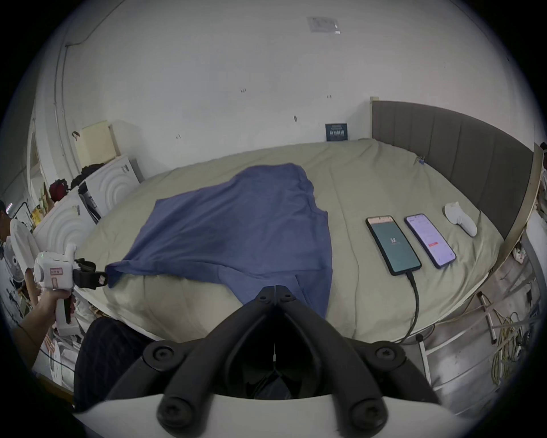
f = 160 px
Operator: which is deeper the point at [195, 230] or the point at [391, 223]
Robot: the point at [195, 230]
Operator: Camera-to-point at [276, 149] range?
Robot: 1.010 meters
Operator: Which is nearer in depth, the point at [286, 211] or the point at [185, 97]?
Robot: the point at [286, 211]
Operator: how far away is the point at [146, 119] from the camera in this shot
Robot: 0.996 meters
